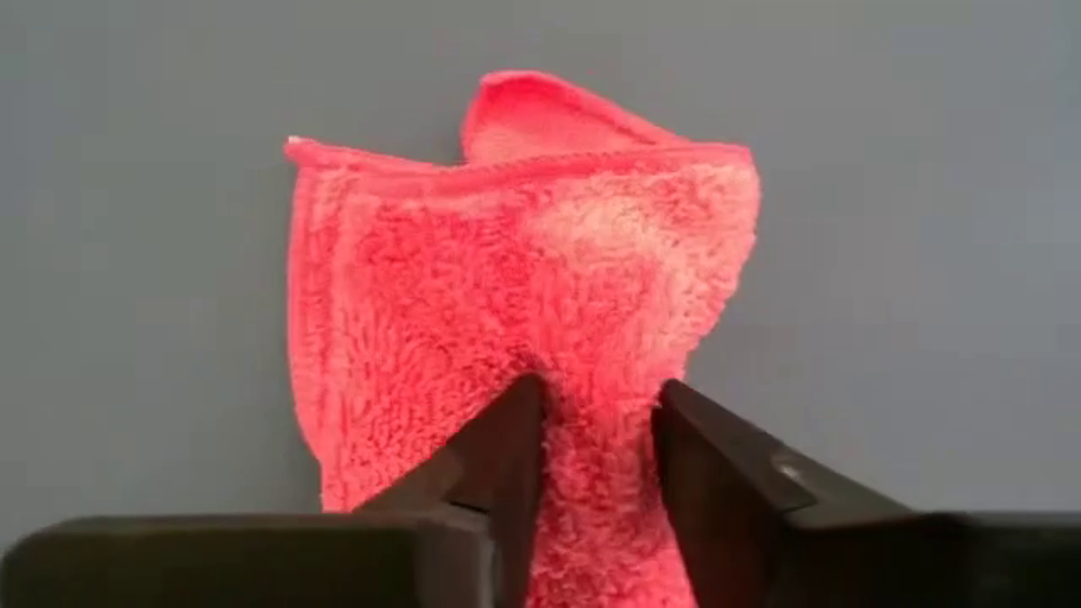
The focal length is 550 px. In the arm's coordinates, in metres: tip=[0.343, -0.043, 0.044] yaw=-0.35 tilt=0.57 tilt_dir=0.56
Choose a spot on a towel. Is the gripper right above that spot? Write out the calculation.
Towel: at (595, 443)
Going straight down, the gripper lands at: (595, 404)
Gap right in the image ~ 0.000 m
Gap up in the image ~ -0.008 m
Image right, in the arm's axes = (cos(yaw), sin(yaw)) = (cos(-0.35), sin(-0.35)) = (0.939, -0.343)
Image up, in the arm's axes = (-sin(yaw), cos(yaw)) = (0.343, 0.939)
Move = gap right * image right + gap up * image up = 0.000 * (0.939, -0.343) + (-0.008) * (0.343, 0.939) = (-0.003, -0.008) m
New position = tip + move = (0.343, -0.043) + (-0.003, -0.008) = (0.340, -0.051) m
Distance to move = sqrt((-0.003)**2 + (-0.008)**2) = 0.009 m
Lined up (within 0.02 m)? 0.009 < 0.02, so yes
